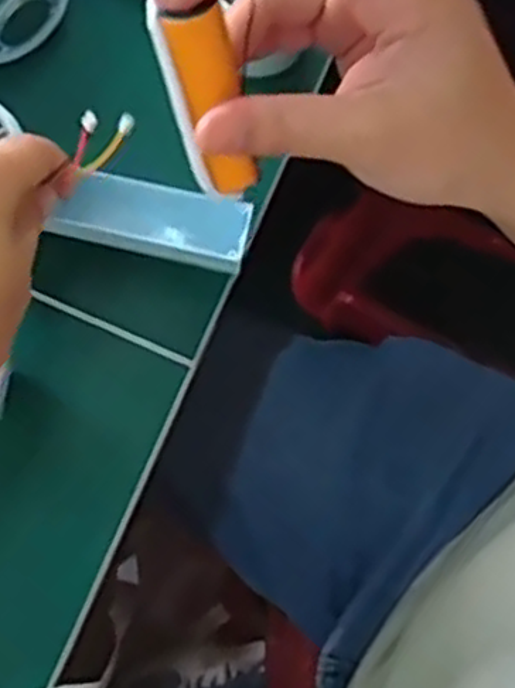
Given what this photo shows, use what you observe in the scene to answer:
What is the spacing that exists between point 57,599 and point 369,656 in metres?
0.225

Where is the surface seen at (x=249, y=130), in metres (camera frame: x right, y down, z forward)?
(-0.003, -0.071, 0.292)

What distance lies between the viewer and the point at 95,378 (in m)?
0.400

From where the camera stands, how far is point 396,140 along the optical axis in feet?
0.996

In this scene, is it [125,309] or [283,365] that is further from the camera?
[283,365]

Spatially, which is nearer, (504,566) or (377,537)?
(504,566)

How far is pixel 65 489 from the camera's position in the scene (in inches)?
15.65

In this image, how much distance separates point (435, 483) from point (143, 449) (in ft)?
0.806

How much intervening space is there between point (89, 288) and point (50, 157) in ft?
0.260

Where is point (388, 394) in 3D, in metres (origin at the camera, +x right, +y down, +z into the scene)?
(0.083, 0.031, 0.589)

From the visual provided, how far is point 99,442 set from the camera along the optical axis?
1.311ft

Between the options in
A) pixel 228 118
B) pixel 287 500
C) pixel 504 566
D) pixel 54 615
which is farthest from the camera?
pixel 287 500

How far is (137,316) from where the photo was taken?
404 millimetres

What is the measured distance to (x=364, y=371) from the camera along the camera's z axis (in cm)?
59.2

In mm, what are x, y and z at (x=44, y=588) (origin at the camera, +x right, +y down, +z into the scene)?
(-90, 102, 389)

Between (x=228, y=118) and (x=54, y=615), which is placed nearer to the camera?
(x=228, y=118)

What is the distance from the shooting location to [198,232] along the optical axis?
0.408 metres

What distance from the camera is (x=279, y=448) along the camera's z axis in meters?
0.559

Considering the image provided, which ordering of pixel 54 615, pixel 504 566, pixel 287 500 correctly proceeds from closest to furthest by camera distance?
pixel 54 615, pixel 504 566, pixel 287 500

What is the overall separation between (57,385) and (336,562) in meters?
0.249

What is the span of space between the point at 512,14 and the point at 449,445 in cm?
26.8

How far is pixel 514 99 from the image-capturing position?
31.6 cm

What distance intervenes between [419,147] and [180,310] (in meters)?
0.143
